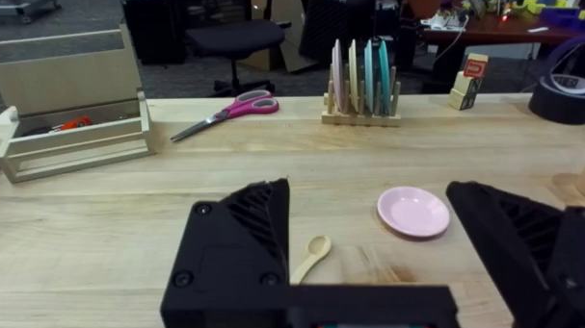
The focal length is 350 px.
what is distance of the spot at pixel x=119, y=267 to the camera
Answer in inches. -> about 13.8 inches
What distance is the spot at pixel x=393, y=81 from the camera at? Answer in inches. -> about 21.1 inches
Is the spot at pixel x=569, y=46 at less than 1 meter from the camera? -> yes
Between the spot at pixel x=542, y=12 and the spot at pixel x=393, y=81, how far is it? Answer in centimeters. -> about 135.9 centimeters
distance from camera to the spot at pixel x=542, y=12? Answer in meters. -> about 1.451 meters
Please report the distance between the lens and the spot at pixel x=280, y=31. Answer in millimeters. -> about 2036 millimeters
